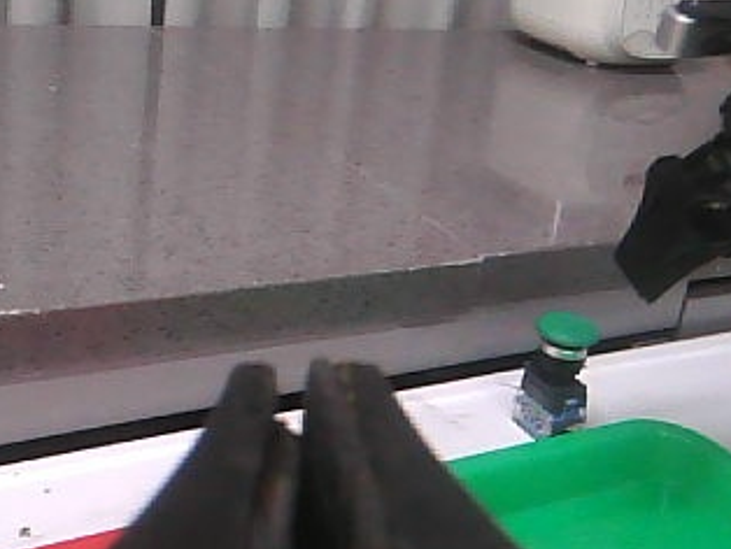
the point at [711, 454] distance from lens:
27.7 inches
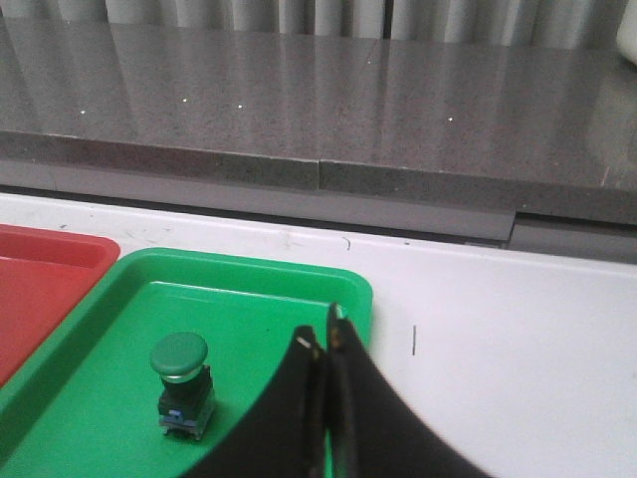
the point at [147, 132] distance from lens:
24.4 inches
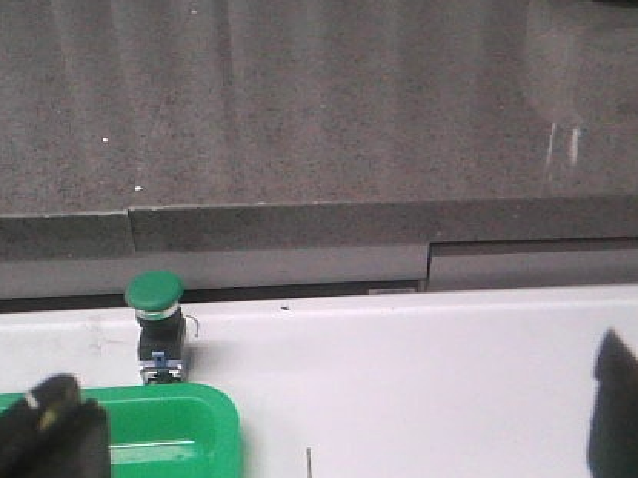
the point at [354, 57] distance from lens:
31.2 inches
